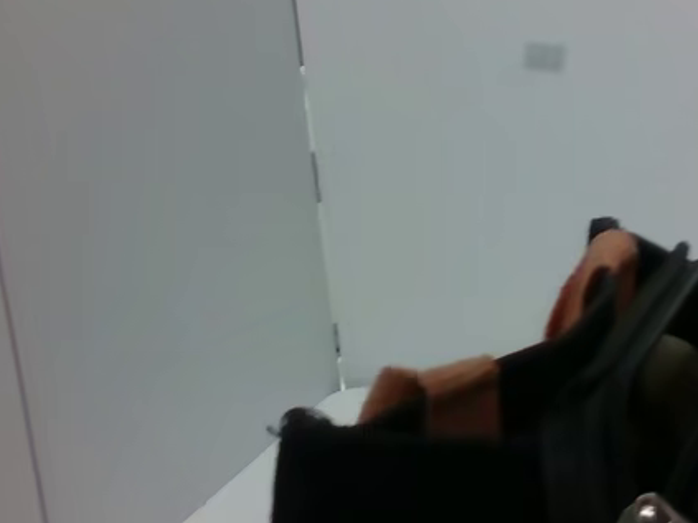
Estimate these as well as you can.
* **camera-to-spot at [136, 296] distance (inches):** 26.0
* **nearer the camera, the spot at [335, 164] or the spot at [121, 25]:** spot at [121, 25]
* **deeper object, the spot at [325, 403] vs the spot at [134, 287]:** spot at [325, 403]
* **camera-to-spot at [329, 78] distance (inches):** 34.5
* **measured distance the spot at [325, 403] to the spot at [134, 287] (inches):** 11.7
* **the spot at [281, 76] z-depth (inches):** 33.6
